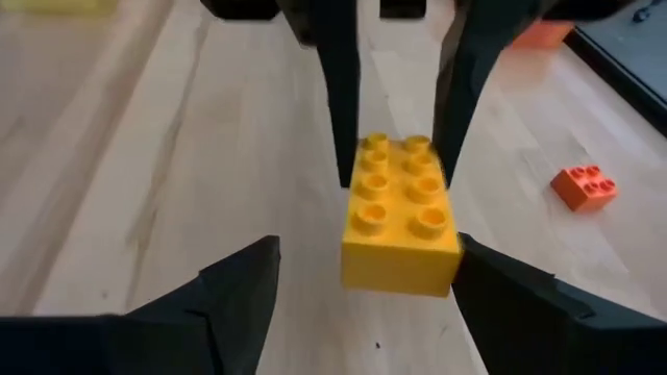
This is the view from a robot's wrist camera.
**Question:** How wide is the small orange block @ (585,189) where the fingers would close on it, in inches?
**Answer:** Approximately 1.6 inches.

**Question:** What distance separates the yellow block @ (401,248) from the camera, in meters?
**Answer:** Approximately 0.091 meters.

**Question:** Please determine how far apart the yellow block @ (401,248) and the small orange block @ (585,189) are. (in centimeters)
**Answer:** Approximately 24.8 centimeters.

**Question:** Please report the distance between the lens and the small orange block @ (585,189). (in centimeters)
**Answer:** Approximately 26.3 centimeters.

